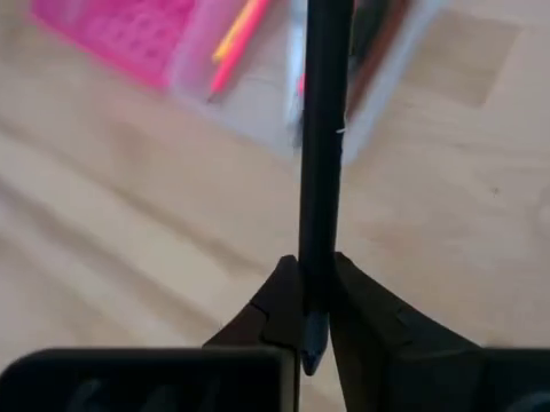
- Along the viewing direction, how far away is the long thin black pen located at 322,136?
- ~82 millimeters.
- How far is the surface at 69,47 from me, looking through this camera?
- ~311 millimeters.
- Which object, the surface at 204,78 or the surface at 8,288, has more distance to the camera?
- The surface at 8,288.
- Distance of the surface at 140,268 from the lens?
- ~267 millimeters.
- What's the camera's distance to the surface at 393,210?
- ~212 millimeters.
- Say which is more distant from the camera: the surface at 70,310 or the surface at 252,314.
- The surface at 70,310.
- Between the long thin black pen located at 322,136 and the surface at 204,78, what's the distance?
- ~203 millimeters.
